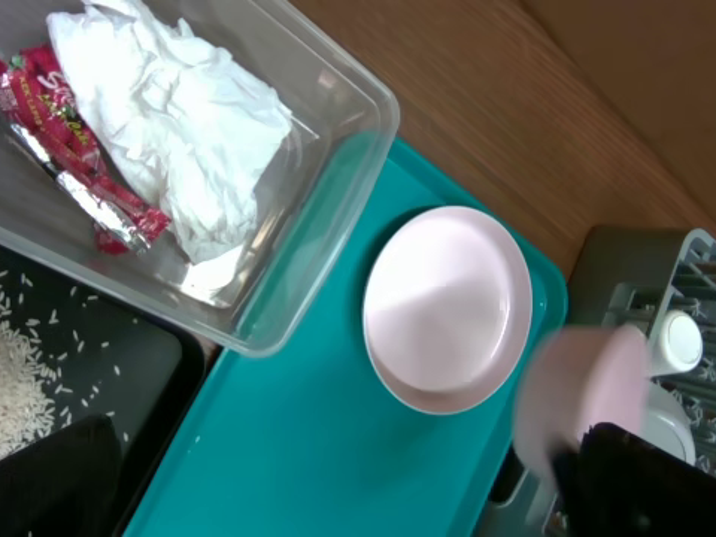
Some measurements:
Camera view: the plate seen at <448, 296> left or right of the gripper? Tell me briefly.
Should be right.
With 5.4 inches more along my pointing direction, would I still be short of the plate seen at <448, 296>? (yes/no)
yes
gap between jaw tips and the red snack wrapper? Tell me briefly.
About 11.5 inches.
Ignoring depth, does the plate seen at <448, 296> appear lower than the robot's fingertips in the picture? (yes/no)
No.
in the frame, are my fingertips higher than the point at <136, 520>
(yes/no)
Yes.
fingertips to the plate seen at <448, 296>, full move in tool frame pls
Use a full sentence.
Shift 3.5 inches to the right, 5.8 inches down and 12.7 inches forward.
